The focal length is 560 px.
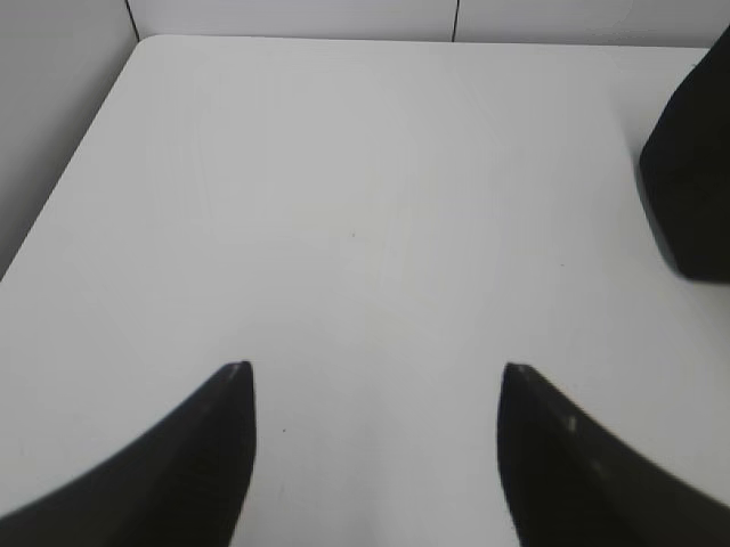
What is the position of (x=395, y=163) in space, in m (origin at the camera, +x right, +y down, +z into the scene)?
(0.029, -0.087, 0.535)

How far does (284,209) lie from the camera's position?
492 mm

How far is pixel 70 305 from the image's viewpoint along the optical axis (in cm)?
42.2

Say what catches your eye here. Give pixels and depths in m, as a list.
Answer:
- boxy black fabric bag [689, 172]: 0.441 m

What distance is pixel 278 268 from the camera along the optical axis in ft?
1.467

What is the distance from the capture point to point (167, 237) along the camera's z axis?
0.468 m

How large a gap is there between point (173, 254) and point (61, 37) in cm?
26.4

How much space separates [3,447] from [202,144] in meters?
0.309

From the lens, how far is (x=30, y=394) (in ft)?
1.234

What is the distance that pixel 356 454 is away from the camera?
349 mm

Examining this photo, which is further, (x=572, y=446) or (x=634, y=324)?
(x=634, y=324)

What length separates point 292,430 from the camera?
36.0 centimetres

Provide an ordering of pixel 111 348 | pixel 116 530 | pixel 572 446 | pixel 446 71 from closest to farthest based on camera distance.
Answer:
pixel 116 530 → pixel 572 446 → pixel 111 348 → pixel 446 71

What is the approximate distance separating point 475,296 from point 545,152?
0.197m

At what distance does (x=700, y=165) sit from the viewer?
0.430 m

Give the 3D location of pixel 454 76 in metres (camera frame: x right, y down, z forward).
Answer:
(0.101, -0.200, 0.634)

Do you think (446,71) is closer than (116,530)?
No

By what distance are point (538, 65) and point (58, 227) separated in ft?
1.726
